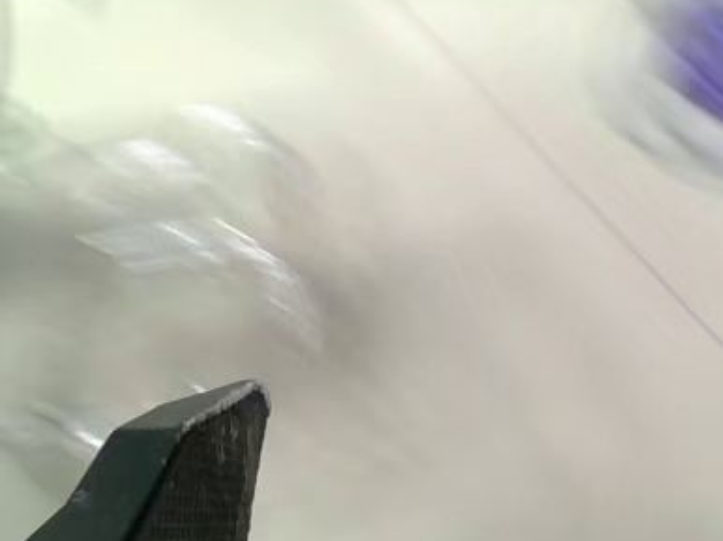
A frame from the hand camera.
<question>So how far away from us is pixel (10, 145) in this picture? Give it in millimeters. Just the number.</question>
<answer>471</answer>
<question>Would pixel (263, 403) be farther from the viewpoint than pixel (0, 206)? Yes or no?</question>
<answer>no</answer>
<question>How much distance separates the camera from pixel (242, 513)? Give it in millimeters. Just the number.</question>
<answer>91</answer>
